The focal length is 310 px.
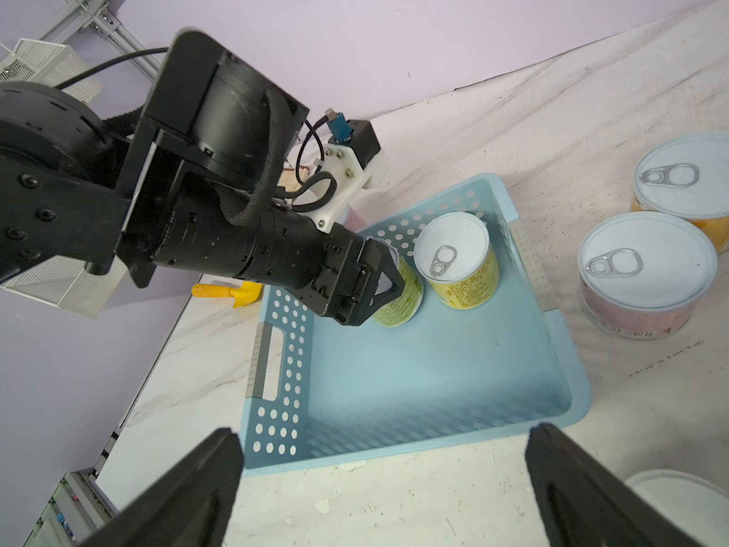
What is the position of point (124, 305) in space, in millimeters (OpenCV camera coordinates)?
(-490, 61, 658)

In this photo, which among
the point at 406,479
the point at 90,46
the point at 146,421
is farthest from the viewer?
the point at 90,46

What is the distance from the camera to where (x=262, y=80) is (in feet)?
0.495

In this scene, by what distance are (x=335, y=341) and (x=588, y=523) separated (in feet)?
1.139

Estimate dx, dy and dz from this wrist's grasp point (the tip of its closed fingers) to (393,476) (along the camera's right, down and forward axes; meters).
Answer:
(0.023, 0.130, 0.196)

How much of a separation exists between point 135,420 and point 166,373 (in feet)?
0.284

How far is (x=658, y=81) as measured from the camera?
0.320 metres

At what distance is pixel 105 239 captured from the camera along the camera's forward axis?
15.1 cm

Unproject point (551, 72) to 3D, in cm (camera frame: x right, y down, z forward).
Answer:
(26.2, -26.3, 41.0)

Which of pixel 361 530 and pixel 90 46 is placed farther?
pixel 90 46

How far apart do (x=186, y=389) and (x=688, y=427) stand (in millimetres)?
624

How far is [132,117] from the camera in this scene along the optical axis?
18.1 cm

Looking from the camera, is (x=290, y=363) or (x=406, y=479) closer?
(x=406, y=479)

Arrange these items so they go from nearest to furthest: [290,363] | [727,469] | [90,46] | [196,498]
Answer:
[196,498] → [727,469] → [290,363] → [90,46]

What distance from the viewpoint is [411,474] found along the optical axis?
0.285 m

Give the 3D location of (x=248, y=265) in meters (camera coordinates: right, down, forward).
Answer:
(-0.075, -0.005, 0.205)

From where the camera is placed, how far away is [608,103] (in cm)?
34.2

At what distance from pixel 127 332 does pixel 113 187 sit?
25.13 inches

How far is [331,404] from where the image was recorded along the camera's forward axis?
36.4 centimetres

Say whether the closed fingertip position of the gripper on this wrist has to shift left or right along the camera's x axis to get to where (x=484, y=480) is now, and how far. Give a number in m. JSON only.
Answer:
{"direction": "right", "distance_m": 0.094}

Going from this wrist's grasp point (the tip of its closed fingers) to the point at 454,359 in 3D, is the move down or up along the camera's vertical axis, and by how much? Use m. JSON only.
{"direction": "down", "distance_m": 0.032}

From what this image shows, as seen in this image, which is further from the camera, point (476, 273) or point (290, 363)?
point (290, 363)

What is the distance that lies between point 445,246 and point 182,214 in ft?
0.726

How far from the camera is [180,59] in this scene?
14.3 cm

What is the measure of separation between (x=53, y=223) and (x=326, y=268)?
0.477 ft

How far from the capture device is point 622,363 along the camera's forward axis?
0.235m

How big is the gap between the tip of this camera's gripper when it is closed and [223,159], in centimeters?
14.6
